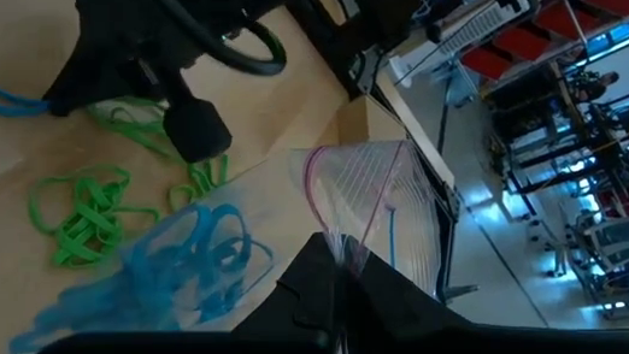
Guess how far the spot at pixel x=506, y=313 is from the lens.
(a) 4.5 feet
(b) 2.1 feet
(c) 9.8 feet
(c) 9.8 feet
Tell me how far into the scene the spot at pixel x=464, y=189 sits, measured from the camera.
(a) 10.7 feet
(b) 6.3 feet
(a) 10.7 feet
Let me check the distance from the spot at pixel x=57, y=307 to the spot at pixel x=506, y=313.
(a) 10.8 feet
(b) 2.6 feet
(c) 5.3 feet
(a) 10.8 feet
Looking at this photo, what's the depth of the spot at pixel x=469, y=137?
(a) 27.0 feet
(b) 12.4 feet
(b) 12.4 feet
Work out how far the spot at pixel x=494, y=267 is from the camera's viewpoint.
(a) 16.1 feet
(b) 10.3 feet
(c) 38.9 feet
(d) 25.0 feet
(b) 10.3 feet
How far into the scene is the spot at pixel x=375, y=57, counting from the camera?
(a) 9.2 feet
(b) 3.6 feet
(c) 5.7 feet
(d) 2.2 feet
(d) 2.2 feet
